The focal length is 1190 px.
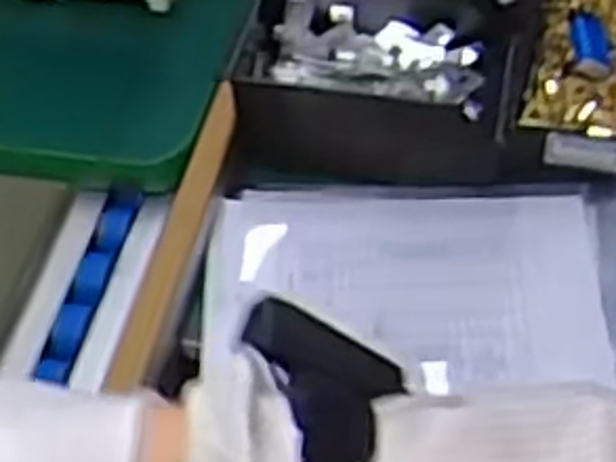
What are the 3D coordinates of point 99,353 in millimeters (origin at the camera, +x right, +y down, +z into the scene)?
(-113, 67, 646)

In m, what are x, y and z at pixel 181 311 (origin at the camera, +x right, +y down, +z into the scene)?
(-0.070, 0.045, 0.661)

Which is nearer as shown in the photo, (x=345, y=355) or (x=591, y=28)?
(x=345, y=355)

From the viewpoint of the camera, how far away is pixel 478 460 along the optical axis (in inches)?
17.48

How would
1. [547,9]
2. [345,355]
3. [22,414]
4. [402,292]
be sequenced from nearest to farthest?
[22,414] < [345,355] < [402,292] < [547,9]

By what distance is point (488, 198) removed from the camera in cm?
70.7

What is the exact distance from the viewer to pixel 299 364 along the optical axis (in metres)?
0.486

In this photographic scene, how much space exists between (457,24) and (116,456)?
409 mm

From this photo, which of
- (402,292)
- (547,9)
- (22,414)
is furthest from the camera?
(547,9)

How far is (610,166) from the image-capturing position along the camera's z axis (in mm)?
691

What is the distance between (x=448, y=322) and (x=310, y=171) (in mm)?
130

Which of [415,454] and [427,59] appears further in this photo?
[427,59]

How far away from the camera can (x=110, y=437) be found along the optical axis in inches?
16.81

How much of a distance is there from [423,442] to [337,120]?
29.3 centimetres

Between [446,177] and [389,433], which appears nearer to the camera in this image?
[389,433]

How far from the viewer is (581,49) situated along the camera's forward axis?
730 mm

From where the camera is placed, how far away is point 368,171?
0.722 metres

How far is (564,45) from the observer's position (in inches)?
28.84

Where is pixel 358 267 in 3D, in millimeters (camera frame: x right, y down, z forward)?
(29, 21, 687)

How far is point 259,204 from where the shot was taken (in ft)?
2.353

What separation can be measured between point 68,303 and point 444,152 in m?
0.237

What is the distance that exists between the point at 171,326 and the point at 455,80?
0.777ft

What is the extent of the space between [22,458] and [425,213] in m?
0.340
